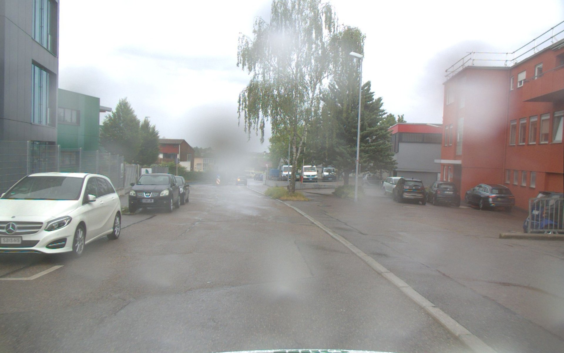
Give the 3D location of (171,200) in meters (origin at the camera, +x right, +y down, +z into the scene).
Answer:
(-4.83, 1.07, 19.82)

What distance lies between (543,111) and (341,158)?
41.2ft

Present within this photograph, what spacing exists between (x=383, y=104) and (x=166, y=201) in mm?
21033

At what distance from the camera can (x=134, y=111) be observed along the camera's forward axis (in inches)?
1977

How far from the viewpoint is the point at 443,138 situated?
140ft

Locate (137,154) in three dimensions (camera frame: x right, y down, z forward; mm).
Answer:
(-15906, -1955, 50521)

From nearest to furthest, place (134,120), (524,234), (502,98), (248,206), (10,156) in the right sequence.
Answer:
1. (524,234)
2. (10,156)
3. (248,206)
4. (502,98)
5. (134,120)

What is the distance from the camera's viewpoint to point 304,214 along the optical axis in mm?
20262

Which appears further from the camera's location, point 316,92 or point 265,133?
point 316,92

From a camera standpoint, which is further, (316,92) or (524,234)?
(316,92)

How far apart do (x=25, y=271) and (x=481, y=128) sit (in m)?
33.2

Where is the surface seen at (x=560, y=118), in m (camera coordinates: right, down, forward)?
(15.69, -3.03, 27.22)

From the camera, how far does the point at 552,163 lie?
89.1 ft

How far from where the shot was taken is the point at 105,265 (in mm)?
8241

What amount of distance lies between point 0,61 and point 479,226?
819 inches

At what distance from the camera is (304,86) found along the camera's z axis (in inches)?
1348

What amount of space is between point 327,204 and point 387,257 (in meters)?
17.6

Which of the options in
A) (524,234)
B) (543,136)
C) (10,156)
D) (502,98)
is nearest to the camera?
(524,234)

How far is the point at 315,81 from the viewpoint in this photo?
3224 cm

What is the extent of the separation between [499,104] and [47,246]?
33.6 metres

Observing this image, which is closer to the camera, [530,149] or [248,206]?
[248,206]

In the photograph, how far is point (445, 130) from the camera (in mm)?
42124

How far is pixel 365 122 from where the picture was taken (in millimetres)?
32602
